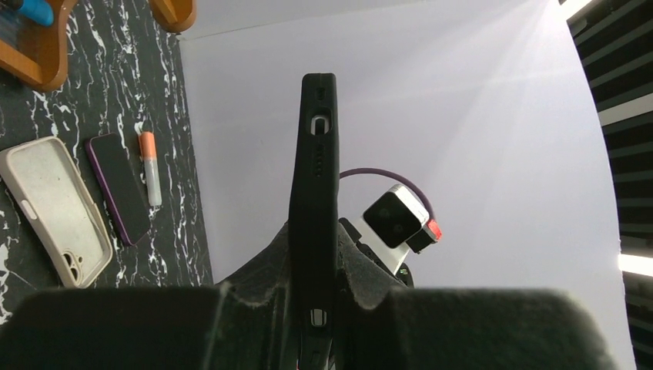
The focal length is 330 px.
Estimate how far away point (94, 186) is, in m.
0.40
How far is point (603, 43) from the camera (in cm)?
192.9
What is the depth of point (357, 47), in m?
0.83
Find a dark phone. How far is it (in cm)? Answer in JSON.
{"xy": [109, 162], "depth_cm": 42.6}
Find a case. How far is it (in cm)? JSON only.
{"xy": [39, 173], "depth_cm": 31.7}
